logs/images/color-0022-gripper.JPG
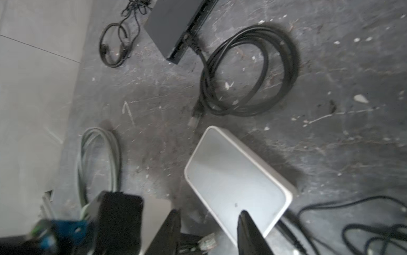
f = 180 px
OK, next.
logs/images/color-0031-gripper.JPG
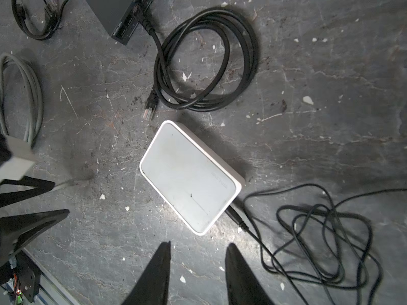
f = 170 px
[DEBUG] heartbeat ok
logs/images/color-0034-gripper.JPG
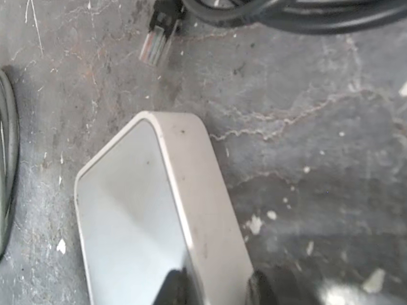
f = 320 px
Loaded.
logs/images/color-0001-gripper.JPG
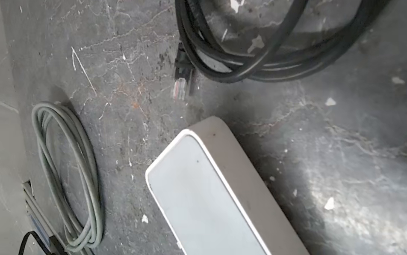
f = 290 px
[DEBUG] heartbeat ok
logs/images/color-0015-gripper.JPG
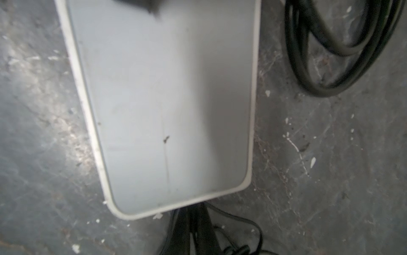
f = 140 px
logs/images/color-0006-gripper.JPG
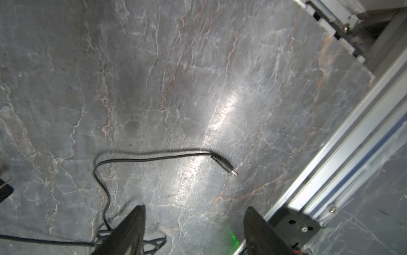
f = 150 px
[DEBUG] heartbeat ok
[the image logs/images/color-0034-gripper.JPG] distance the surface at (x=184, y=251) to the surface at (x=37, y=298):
197mm
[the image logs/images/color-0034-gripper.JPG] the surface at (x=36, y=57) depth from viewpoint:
252mm
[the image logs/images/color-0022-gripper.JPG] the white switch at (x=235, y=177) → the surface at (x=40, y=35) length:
746mm
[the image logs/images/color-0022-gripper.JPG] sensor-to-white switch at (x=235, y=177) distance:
172mm
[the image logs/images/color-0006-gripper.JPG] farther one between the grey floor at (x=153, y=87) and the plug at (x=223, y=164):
The plug
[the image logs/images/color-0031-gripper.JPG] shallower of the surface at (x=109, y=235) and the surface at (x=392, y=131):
The surface at (x=392, y=131)
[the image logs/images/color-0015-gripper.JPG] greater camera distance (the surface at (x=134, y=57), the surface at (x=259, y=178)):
The surface at (x=259, y=178)
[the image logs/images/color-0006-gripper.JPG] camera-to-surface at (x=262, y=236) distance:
71mm
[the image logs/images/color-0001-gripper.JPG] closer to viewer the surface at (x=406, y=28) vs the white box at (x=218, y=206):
The surface at (x=406, y=28)
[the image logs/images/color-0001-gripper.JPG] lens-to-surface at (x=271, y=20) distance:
135mm
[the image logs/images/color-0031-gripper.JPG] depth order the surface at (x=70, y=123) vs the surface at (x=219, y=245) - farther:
The surface at (x=70, y=123)
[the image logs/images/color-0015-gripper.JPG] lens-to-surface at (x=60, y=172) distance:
71mm
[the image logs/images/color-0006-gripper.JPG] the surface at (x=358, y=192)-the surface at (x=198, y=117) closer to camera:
The surface at (x=198, y=117)
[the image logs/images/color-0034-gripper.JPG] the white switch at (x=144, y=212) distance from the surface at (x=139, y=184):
9mm
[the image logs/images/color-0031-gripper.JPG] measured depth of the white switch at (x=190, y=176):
172mm
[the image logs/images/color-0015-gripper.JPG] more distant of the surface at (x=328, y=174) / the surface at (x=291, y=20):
The surface at (x=328, y=174)
